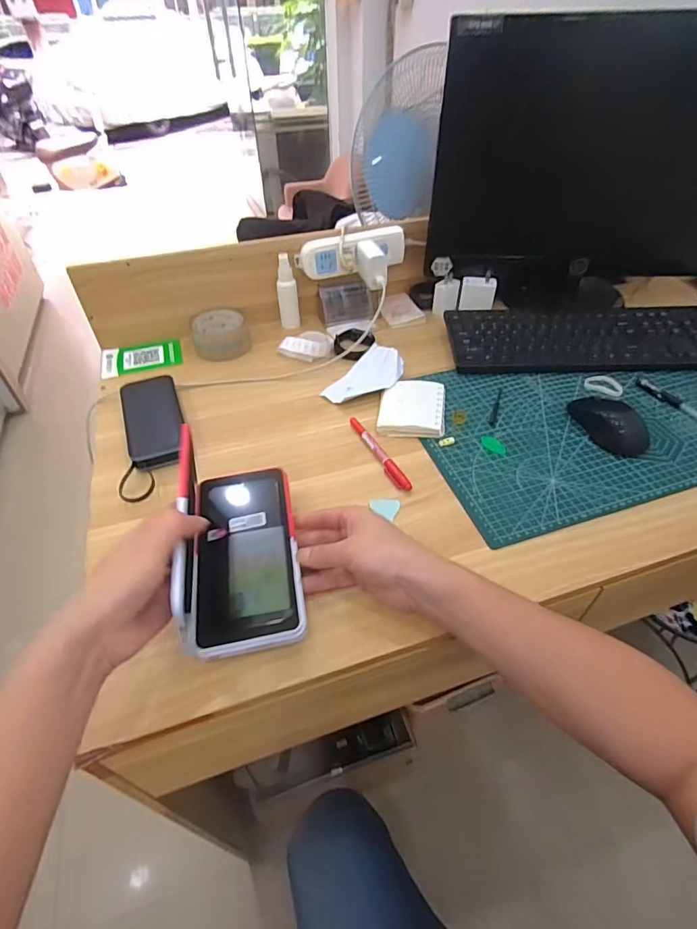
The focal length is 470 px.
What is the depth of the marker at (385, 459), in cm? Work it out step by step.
Edges: (351, 417), (409, 492)
Actual span across the line of sight ≈ 11.7 cm
Apparent span = √((409 − 351)² + (492 − 417)²) = 95 px
Depth = focal length × actual span / apparent span = 470 × 11.7 / 95 = 57.9 cm
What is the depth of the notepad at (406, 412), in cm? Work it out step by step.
Edges: (379, 409), (445, 409)
Actual span across the line of sight ≈ 8.9 cm
Apparent span = 445 − 379 = 66 px
Depth = focal length × actual span / apparent span = 470 × 8.9 / 66 = 63.4 cm
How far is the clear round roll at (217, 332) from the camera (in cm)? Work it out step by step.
Edges: (191, 335), (250, 335)
Actual span across the line of sight ≈ 9.3 cm
Apparent span = 250 − 191 = 59 px
Depth = focal length × actual span / apparent span = 470 × 9.3 / 59 = 74.1 cm
